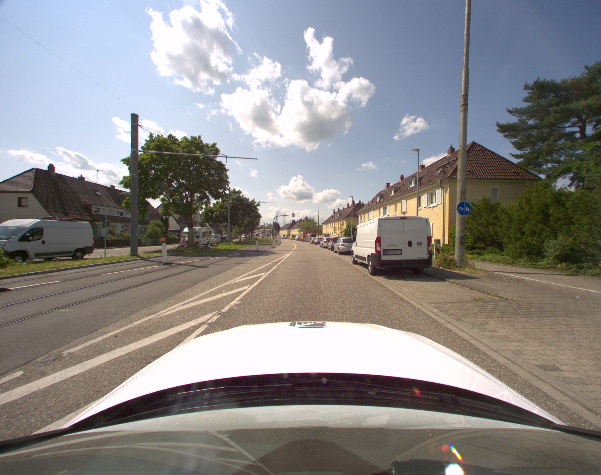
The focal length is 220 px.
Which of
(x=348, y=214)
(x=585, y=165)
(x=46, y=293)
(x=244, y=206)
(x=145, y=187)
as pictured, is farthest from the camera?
(x=348, y=214)

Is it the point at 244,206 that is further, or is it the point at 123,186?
the point at 244,206

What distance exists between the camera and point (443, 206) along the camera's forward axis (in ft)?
63.1

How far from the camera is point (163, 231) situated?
39.7 m

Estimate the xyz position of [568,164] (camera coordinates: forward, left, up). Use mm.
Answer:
(13548, -15900, 4283)

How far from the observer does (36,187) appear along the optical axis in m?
25.9

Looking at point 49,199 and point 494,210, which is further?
point 49,199

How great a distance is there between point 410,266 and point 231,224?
133 feet

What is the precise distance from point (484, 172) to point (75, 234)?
3013 centimetres

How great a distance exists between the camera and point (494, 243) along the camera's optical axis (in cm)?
1508

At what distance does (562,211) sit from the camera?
34.6 ft

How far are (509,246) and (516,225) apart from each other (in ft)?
3.80

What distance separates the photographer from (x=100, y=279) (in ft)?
26.8

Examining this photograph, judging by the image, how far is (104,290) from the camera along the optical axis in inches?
262

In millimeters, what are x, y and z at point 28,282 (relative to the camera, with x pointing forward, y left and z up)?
(7439, 9149, -1521)

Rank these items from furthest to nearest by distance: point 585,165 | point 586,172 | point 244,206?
point 244,206, point 585,165, point 586,172

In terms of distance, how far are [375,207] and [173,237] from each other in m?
37.6

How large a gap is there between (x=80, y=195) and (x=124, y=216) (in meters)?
6.29

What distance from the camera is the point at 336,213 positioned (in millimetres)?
77330

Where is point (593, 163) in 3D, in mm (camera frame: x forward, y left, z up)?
(12694, -16305, 4055)

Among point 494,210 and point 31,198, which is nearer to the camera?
point 494,210

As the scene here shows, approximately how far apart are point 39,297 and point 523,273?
14.8 meters

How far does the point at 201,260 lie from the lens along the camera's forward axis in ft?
48.2
